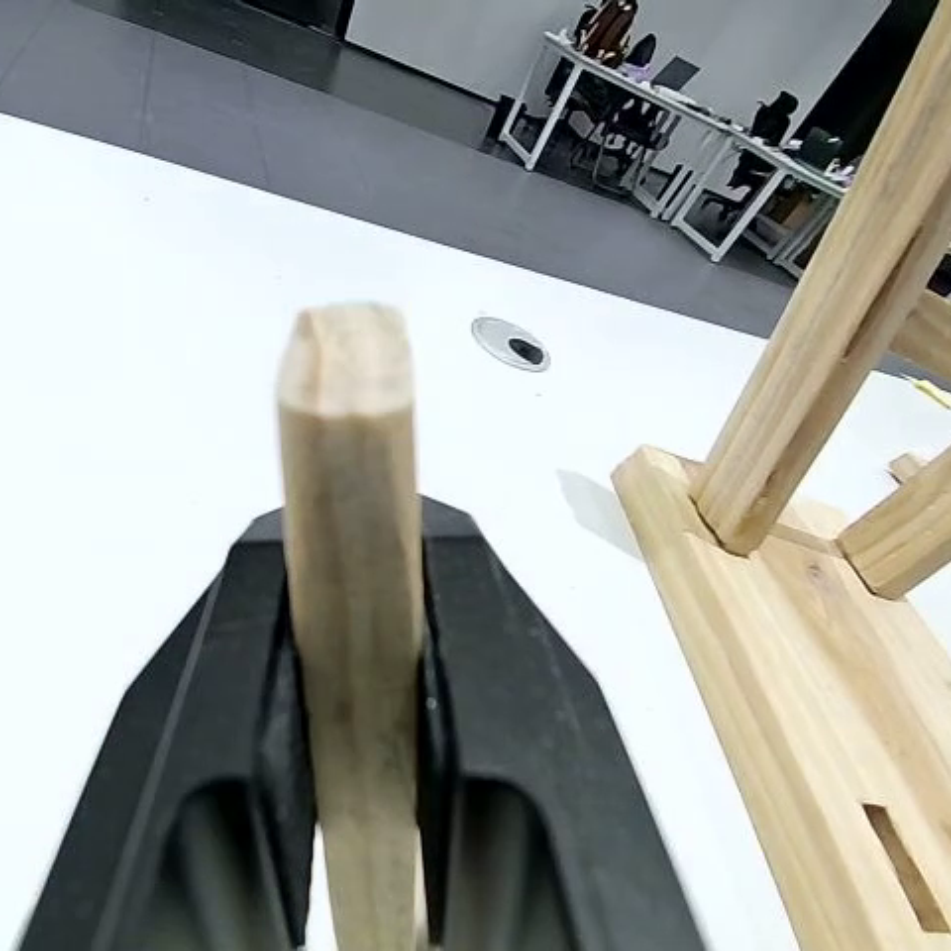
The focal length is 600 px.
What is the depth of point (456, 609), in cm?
6.4
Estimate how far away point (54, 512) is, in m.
0.197
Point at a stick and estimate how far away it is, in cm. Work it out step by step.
Pixel: (353, 510)
Opposite edges: (293, 632), (420, 625)
Apparent span = √((420 - 293)² + (632 - 625)²) = 127 px
True span ≈ 1.3 cm
Depth = focal length × true span / apparent span = 600 × 1.3 / 127 = 6.1 cm
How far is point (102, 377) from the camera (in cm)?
25.0
